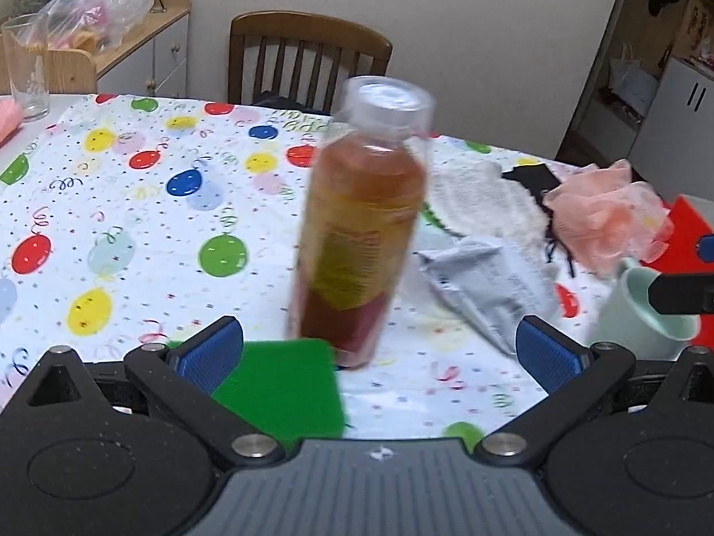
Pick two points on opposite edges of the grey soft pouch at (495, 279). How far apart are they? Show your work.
Physical size ~ 7.4 cm
Edge pixels: (463, 321), (520, 249)
Size in the image = sqrt((520 - 463)**2 + (321 - 249)**2) = 92 px
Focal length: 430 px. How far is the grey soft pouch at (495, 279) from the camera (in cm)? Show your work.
Distance = focal length * physical size / size in the image = 430 * 7.4 / 92 = 34.6 cm
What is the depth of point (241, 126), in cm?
52.9
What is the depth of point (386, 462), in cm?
5.3
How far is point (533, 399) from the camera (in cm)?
28.8
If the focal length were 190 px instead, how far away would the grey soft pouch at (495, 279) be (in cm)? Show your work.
Distance = focal length * physical size / size in the image = 190 * 7.4 / 92 = 15.3 cm
